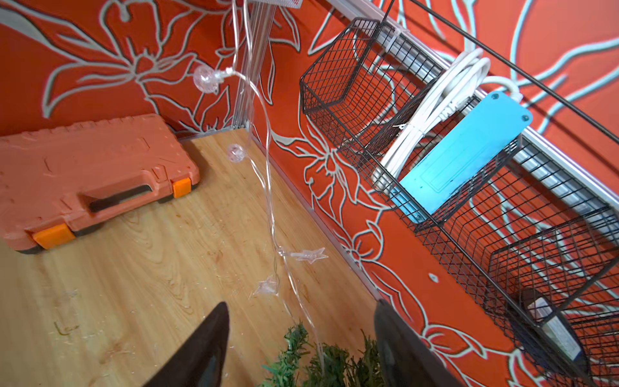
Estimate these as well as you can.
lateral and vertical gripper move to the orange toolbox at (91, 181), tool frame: Left 14.1 inches, then down 2.5 inches.
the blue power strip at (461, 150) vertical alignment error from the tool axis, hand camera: Up 0.5 inches.
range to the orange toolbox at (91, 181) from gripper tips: 17.7 inches.
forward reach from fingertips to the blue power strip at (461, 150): 7.0 inches.
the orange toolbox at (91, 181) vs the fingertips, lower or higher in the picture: Higher.
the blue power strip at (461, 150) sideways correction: Right 7.1 inches.
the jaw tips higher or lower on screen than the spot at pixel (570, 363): Higher.
